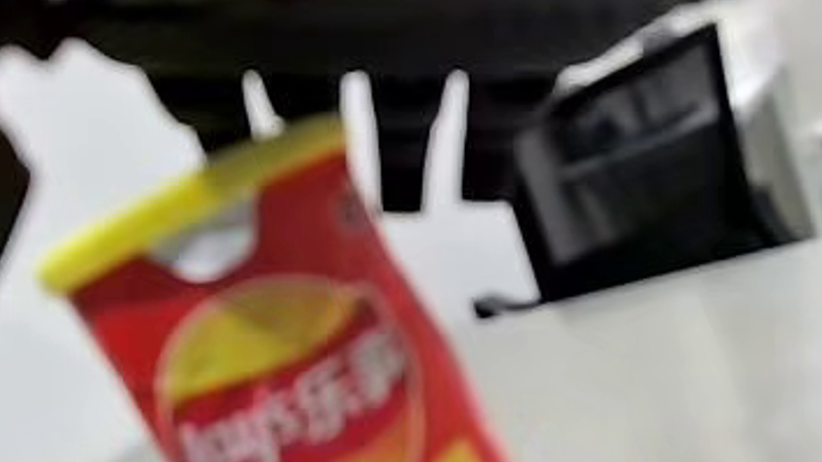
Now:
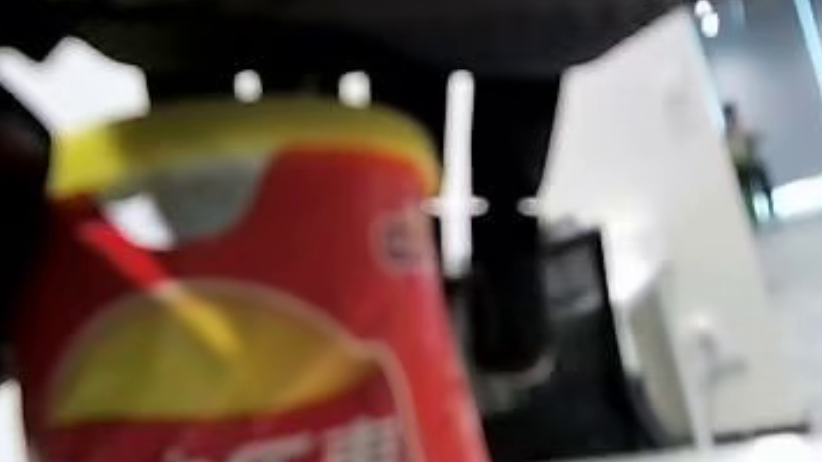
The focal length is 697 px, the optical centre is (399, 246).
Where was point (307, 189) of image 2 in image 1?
moved
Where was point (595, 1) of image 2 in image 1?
on the gripper
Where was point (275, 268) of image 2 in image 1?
moved
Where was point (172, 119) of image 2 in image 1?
moved
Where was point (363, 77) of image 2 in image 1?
on the gripper
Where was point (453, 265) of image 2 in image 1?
out of view
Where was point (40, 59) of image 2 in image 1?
on the gripper
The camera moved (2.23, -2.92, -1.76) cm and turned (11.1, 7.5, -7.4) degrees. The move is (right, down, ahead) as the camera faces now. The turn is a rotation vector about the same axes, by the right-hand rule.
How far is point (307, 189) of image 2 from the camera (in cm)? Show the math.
Same point in image 1: it moved, so can't triangulate
Depth by eye ≈ 8.8 cm
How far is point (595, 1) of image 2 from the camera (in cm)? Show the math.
Same point in image 1: it moves with the camera, so can't triangulate
Depth by eye ≈ 6.6 cm
